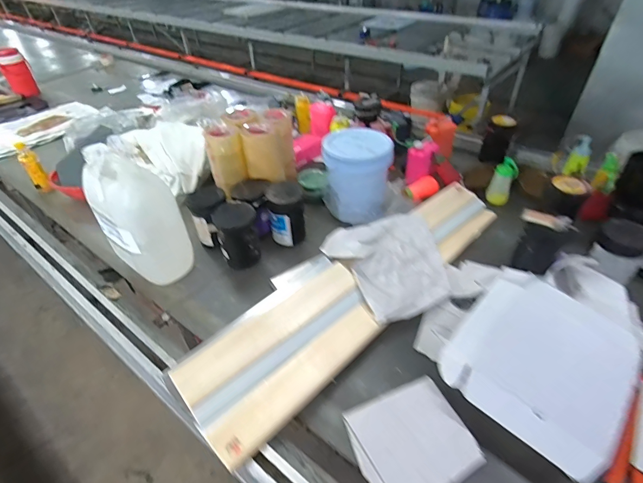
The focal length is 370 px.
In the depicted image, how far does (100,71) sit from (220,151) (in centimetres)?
187.6

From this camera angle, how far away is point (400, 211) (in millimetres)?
1066

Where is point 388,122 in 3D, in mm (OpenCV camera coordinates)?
(238, -418, 1291)

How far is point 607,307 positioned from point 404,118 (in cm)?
86.5

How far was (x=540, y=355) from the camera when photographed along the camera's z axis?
696 millimetres

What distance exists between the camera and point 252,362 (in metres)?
0.74

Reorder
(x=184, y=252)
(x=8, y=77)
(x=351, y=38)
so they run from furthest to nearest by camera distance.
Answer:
(x=351, y=38) → (x=8, y=77) → (x=184, y=252)

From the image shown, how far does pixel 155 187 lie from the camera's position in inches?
32.90

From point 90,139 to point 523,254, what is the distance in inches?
57.10

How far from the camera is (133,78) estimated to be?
234.2 centimetres

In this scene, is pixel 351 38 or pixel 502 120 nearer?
pixel 502 120

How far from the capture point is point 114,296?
37.23 inches

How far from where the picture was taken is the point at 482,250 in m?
1.14

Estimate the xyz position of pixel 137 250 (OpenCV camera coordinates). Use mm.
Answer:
(-437, 23, 869)

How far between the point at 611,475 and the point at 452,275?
47.5cm

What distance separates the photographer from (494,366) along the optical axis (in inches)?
26.87

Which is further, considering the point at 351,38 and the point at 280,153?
the point at 351,38

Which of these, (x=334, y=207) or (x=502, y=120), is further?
(x=502, y=120)

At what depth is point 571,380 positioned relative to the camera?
0.67m

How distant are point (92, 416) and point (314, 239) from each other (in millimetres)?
1173

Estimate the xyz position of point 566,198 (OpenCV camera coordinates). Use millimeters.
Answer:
(677, -118, 1010)

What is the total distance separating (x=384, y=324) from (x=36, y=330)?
172.1 cm

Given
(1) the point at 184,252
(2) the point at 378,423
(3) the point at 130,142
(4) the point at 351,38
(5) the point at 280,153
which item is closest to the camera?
(2) the point at 378,423
